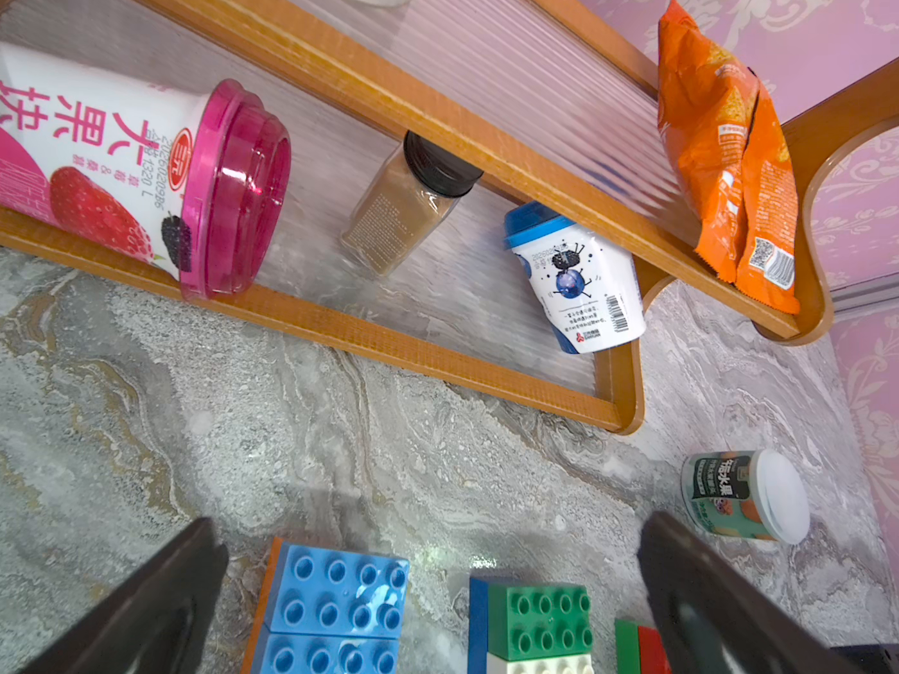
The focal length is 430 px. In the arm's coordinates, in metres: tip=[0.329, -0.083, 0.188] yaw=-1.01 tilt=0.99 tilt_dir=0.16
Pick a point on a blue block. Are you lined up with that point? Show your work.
Blue block: pixel (337, 594)
Going straight down, the gripper lands at: (266, 509)
Gap right in the image: about 0.029 m
Gap up in the image: about -0.033 m
Image right, in the arm's axes = (cos(yaw), sin(yaw)) = (cos(-1.01), sin(-1.01)) = (0.532, -0.847)
Image up, in the arm's axes = (-sin(yaw), cos(yaw)) = (0.847, 0.532)
Move = gap right * image right + gap up * image up = 0.029 * (0.532, -0.847) + (-0.033) * (0.847, 0.532) = (-0.013, -0.042) m
New position = tip + move = (0.329, -0.083) + (-0.013, -0.042) = (0.316, -0.125) m
Length of the move = sqrt((-0.013)^2 + (-0.042)^2) = 0.044 m
Lined up (within 0.02 m)? 0.044 >= 0.02, so no
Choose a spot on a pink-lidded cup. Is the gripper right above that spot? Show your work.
Pink-lidded cup: pixel (144, 165)
Going straight down, the gripper lands at: (266, 509)
Gap right in the image: about -0.083 m
Gap up in the image: about 0.120 m
Image right, in the arm's axes = (cos(yaw), sin(yaw)) = (cos(-1.01), sin(-1.01)) = (0.532, -0.847)
Image up, in the arm's axes = (-sin(yaw), cos(yaw)) = (0.847, 0.532)
Move = gap right * image right + gap up * image up = -0.083 * (0.532, -0.847) + 0.120 * (0.847, 0.532) = (0.057, 0.134) m
New position = tip + move = (0.329, -0.083) + (0.057, 0.134) = (0.386, 0.051) m
Length of the move = sqrt(0.057^2 + 0.134^2) = 0.146 m
Lined up (within 0.02 m)? 0.146 >= 0.02, so no
